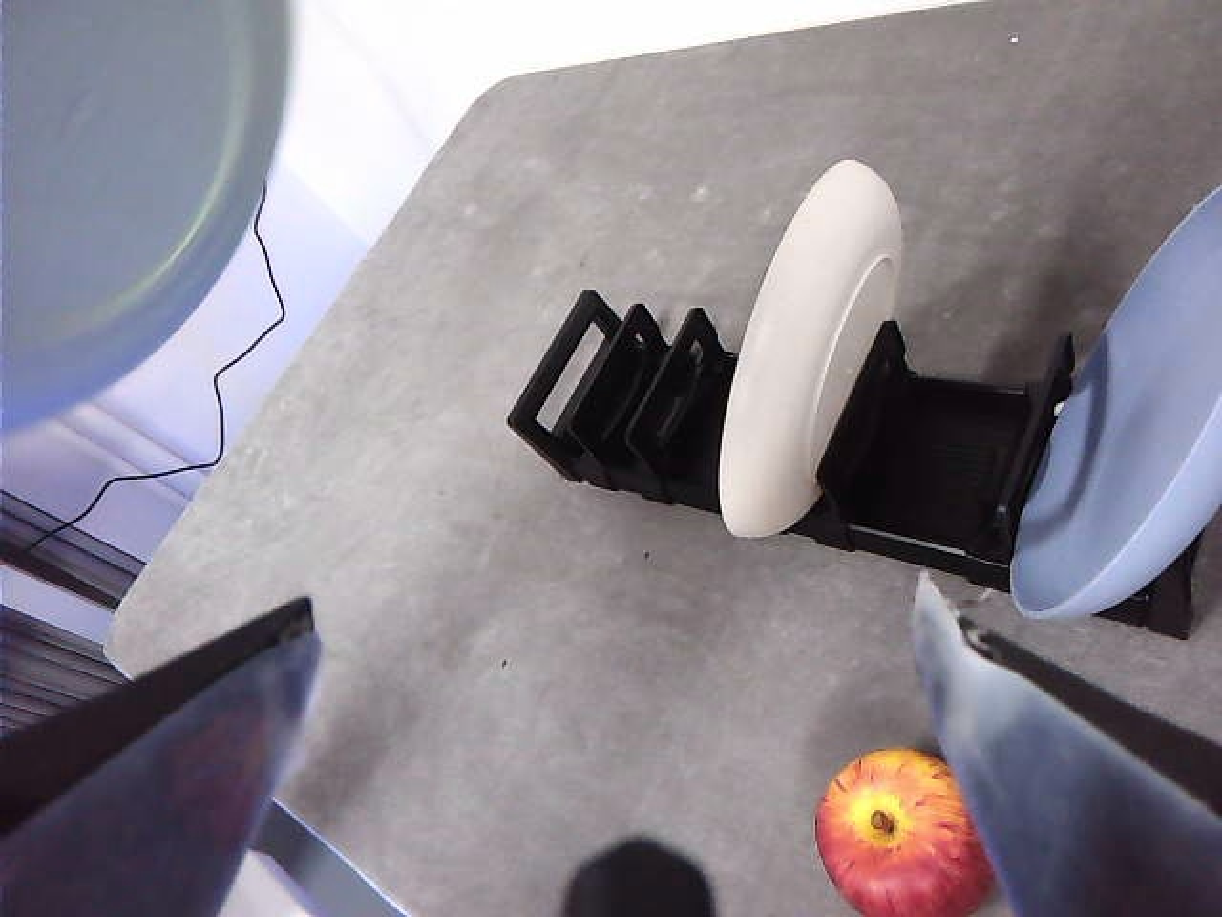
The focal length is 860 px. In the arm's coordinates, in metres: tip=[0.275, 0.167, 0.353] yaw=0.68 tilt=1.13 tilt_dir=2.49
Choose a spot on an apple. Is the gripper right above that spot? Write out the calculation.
Apple: at (890, 835)
Going straight down, the gripper lands: below the image
Error right in the image ≈ -0.012 m
Error up in the image ≈ 0.044 m
Image right, in the arm's axes = (cos(yaw), sin(yaw)) = (cos(0.68), sin(0.68)) = (0.778, 0.629)
Image up, in the arm's axes = (-sin(yaw), cos(yaw)) = (-0.629, 0.778)
Move = error right × image right + error up × image up = -0.012 × (0.778, 0.629) + 0.044 × (-0.629, 0.778) = (-0.037, 0.027) m
Goal = tip + move = (0.275, 0.167) + (-0.037, 0.027) = (0.238, 0.194) m
Distance to move = √((-0.037)² + 0.027²) = 0.046 m
Lined up (within 0.02 m)? 0.046 ≥ 0.02, so no
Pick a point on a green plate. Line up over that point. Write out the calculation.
Green plate: at (117, 172)
Going straight down, the gripper lands: below the image
Error right in the image ≈ -0.108 m
Error up in the image ≈ 0.118 m
Image right, in the arm's axes = (cos(yaw), sin(yaw)) = (cos(0.68), sin(0.68)) = (0.778, 0.629)
Image up, in the arm's axes = (-sin(yaw), cos(yaw)) = (-0.629, 0.778)
Move = error right × image right + error up × image up = -0.108 × (0.778, 0.629) + 0.118 × (-0.629, 0.778) = (-0.158, 0.024) m
Goal = tip + move = (0.275, 0.167) + (-0.158, 0.024) = (0.117, 0.191) m
Distance to move = √((-0.158)² + 0.024²) = 0.160 m
Lined up to begin with (within 0.02 m)? 0.160 ≥ 0.02, so no
